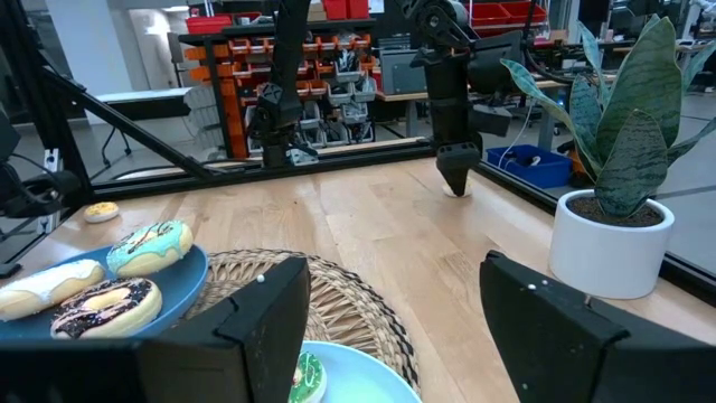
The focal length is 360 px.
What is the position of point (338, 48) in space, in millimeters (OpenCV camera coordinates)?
(-137, -920, 2130)

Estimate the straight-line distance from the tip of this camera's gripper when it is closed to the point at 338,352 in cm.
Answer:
18.4

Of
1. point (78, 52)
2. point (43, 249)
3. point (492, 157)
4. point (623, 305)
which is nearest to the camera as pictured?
point (623, 305)

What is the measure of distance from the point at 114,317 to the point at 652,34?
44.2cm

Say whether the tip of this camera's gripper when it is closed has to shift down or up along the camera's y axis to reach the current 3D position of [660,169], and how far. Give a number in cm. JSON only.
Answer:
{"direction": "up", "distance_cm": 4.7}

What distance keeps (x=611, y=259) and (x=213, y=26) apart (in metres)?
2.53

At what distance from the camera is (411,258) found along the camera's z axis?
42.7cm

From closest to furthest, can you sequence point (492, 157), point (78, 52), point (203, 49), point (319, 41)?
point (319, 41) < point (203, 49) < point (492, 157) < point (78, 52)

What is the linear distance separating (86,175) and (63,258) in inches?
8.85

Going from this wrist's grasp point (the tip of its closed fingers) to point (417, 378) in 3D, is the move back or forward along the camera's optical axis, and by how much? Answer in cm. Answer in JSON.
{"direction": "forward", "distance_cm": 16.0}

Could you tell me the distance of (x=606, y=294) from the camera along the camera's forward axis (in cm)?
34.0

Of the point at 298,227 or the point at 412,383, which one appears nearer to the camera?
the point at 412,383

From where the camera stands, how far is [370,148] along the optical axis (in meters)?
0.81

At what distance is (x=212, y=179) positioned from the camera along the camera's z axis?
0.70 m

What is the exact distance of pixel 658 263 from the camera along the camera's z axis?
1.080 feet

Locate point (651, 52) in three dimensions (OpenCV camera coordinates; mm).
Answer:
(188, -99, 233)

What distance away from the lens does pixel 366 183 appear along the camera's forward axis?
66.8cm

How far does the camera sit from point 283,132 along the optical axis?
71.1 cm

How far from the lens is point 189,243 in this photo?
388mm

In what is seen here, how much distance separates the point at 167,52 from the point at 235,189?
4.45m

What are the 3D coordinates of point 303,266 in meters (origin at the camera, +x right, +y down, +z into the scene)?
(-0.015, 0.016, 0.093)

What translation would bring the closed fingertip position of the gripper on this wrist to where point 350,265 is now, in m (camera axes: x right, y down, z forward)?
(-0.023, 0.052, 0.310)

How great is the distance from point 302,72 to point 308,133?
39.4 cm

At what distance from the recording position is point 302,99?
2320mm

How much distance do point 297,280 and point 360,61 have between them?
232.1 cm

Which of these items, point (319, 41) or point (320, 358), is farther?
point (319, 41)
